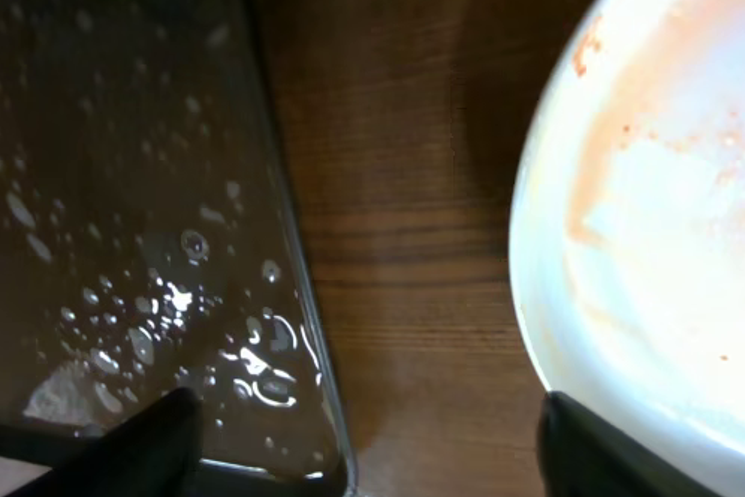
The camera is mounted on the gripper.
Figure out the distance from the fingertips to the wet tray @ (99, 274).
1: 17.2 cm
2: 8.7 cm
3: 4.4 cm

1

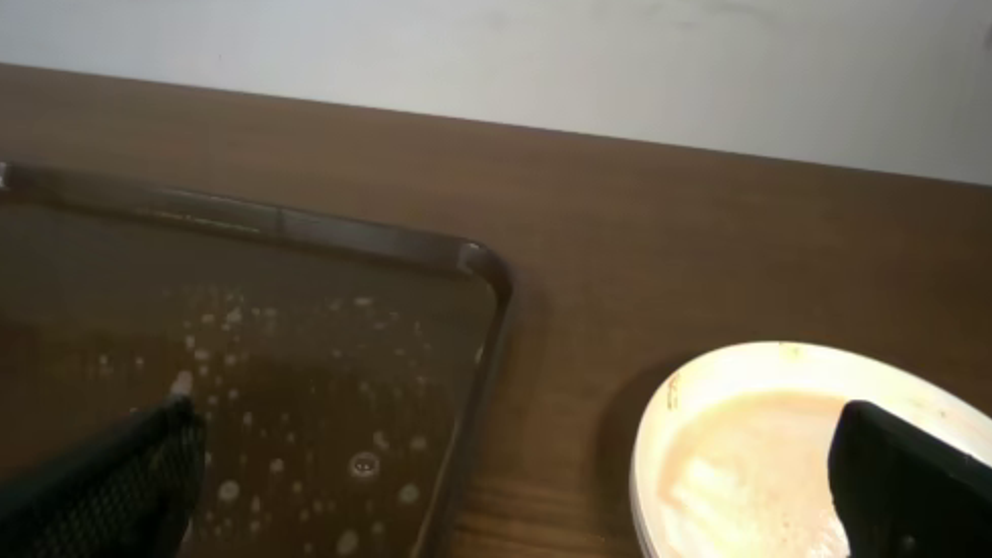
Figure out the distance from the fingertips to the wet tray @ (69, 285).
1: 16.3 cm
2: 57.5 cm
3: 37.8 cm
4: 24.8 cm

3

